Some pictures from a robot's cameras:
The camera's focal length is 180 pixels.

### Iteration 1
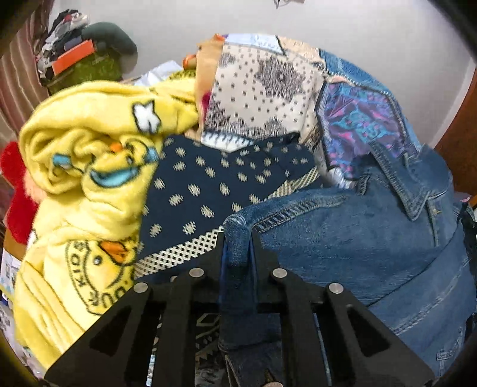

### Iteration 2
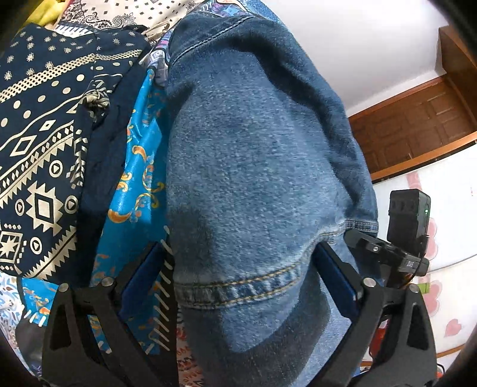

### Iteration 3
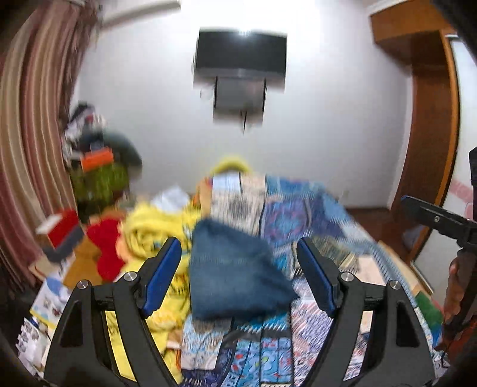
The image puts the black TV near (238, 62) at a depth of 118.0cm.
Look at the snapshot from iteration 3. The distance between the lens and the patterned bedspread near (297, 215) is 71.6cm.
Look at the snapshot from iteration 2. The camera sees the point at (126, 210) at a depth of 10.1cm.
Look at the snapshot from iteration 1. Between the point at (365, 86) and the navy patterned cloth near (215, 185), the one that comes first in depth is the navy patterned cloth near (215, 185).
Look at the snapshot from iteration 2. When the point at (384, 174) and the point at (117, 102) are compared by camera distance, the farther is the point at (384, 174).
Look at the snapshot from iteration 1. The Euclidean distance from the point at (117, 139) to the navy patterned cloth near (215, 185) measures 11.8cm.
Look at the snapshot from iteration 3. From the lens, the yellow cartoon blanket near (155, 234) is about 48.0cm away.
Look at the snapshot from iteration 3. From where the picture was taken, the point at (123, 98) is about 127.5cm away.
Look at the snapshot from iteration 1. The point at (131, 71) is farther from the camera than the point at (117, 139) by 83.7cm.
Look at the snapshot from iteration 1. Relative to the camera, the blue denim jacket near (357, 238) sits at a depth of 13.5cm.
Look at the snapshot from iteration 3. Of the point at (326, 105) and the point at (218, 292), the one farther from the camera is the point at (326, 105).
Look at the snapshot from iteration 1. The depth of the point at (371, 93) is 30.8cm.
